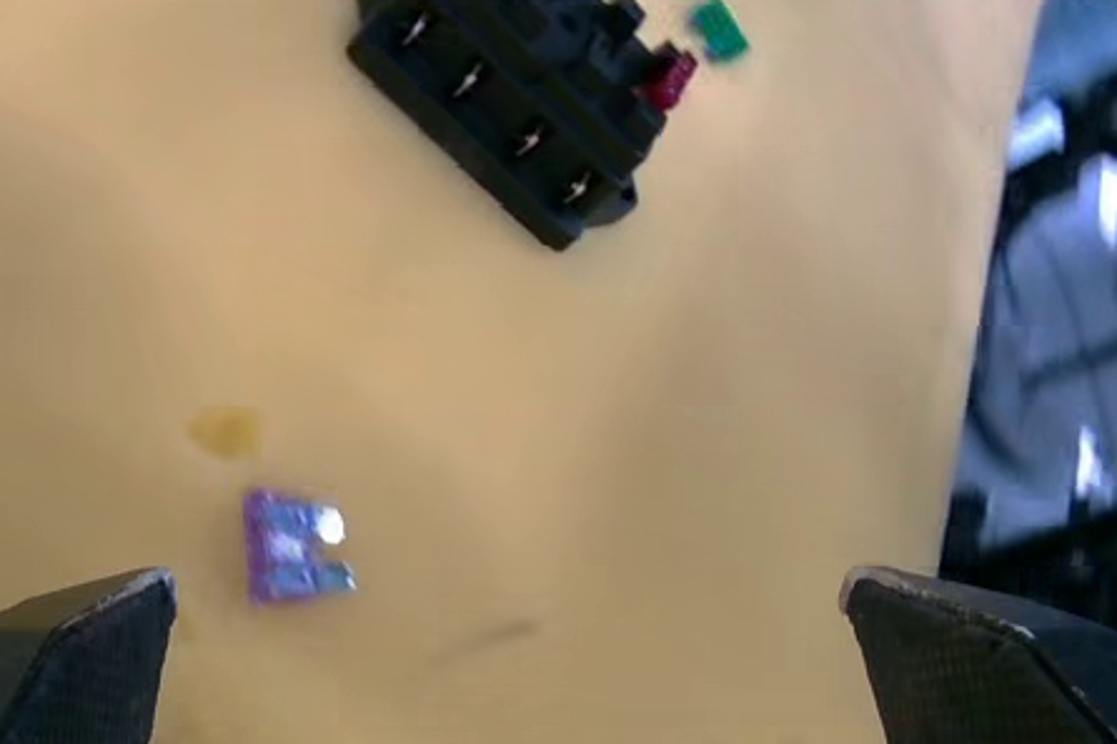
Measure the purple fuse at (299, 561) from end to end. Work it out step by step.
True size ≈ 1.7 cm
Edges: (295, 496), (302, 601)
Apparent size = √((302 − 295)² + (601 − 496)²) = 105 px
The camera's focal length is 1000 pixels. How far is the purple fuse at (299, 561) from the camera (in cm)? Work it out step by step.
Distance = focal length × true size / apparent size = 1000 × 1.7 / 105 = 16.2 cm
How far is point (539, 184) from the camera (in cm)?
21.8
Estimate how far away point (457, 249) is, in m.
0.213
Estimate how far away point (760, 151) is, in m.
0.289
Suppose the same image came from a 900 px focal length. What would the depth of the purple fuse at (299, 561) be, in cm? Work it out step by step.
Distance = focal length × true size / apparent size = 900 × 1.7 / 105 = 14.6 cm
